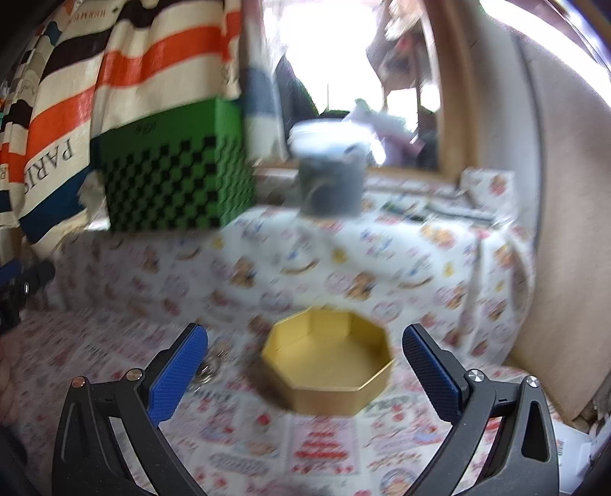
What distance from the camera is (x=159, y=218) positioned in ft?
0.713

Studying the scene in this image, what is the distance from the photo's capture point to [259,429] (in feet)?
0.505

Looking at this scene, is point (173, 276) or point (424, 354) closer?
point (424, 354)

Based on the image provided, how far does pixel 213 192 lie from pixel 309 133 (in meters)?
0.112

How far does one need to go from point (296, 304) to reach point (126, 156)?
0.268 meters

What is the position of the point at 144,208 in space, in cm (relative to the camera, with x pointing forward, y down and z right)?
(21.3, -5.4, -17.9)

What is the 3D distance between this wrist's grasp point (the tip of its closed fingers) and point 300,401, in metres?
0.089

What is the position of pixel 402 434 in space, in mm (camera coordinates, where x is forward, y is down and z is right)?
(140, 146, 80)

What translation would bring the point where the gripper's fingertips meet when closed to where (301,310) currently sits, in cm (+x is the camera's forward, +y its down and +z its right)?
(14.1, 2.6, -0.6)

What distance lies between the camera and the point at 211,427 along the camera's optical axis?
148 millimetres

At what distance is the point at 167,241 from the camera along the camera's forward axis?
0.249 meters

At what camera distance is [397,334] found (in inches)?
10.83

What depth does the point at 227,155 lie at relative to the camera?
215mm

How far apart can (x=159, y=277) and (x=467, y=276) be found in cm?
39.9

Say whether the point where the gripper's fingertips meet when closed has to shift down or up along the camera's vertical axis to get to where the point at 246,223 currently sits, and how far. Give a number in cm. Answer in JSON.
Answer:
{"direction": "up", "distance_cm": 7.2}

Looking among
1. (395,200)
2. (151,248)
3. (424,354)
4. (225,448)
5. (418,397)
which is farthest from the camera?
(395,200)

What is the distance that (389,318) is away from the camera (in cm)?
26.9

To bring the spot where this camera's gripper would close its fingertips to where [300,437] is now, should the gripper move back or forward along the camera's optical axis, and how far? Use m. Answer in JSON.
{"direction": "forward", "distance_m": 0.020}

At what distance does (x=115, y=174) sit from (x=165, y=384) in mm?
265

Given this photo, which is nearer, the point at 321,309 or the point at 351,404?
the point at 351,404

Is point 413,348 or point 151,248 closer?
point 413,348

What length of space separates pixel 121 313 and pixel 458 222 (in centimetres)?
51.6

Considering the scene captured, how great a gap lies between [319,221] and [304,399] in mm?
172

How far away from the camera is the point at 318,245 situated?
0.792 ft

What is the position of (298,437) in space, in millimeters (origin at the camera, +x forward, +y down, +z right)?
(149, 147, -6)

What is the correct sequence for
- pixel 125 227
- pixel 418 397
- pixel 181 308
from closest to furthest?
pixel 418 397 < pixel 125 227 < pixel 181 308

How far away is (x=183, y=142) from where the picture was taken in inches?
7.33
